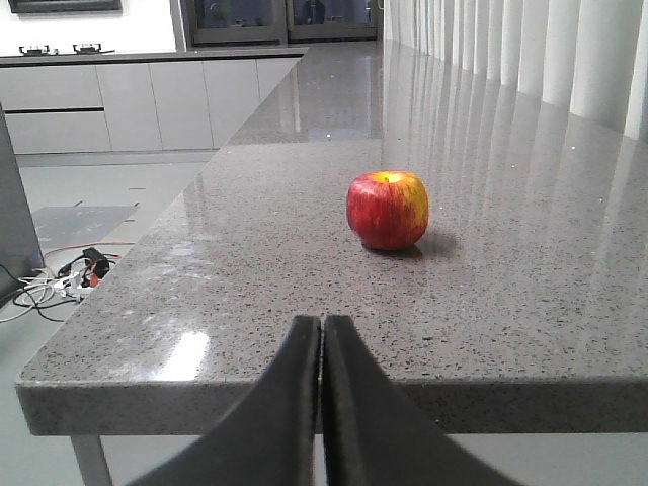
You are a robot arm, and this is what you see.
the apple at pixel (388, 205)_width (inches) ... 2.7
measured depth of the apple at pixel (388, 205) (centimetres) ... 41.0
